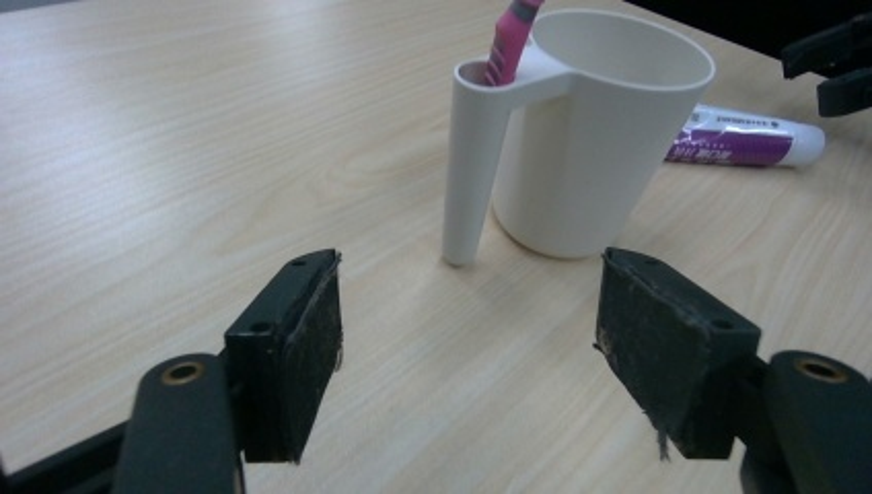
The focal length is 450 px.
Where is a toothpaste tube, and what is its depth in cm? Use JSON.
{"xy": [729, 136], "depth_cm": 28.9}
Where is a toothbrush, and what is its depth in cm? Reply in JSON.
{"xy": [517, 21], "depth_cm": 13.8}
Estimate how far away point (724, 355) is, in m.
0.067
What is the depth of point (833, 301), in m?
0.231
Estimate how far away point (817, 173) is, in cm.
31.0
